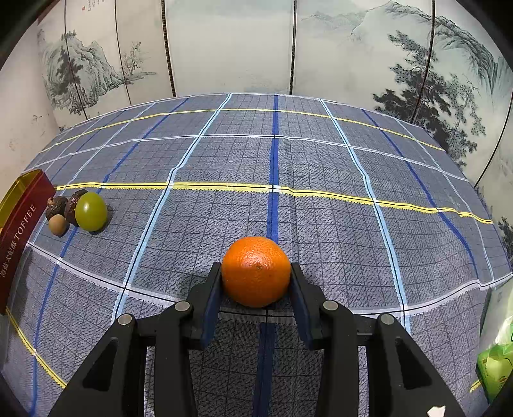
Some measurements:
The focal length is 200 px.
Question: If the green fruit located at (91, 209) were turned to face the orange located at (255, 267), would it be facing to the right or left in the photo?
Answer: Right

Question: When swapping the orange located at (255, 267) and the green fruit located at (91, 209), which object travels toward the right of the frame: the green fruit located at (91, 209) or the orange located at (255, 267)?
Answer: The green fruit

